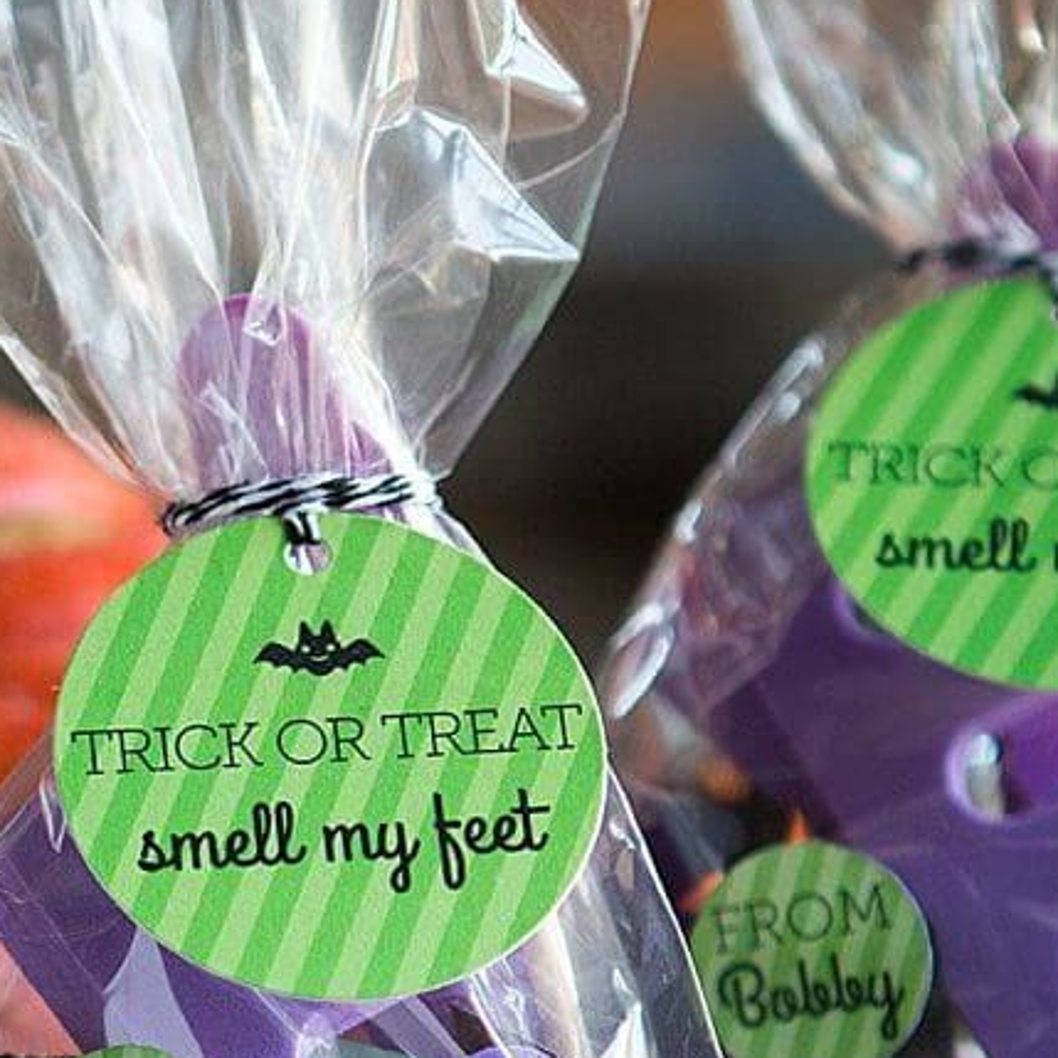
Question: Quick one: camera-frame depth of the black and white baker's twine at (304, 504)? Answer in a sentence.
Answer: The z-distance from the camera to the black and white baker's twine at (304, 504) is 43.1 cm.

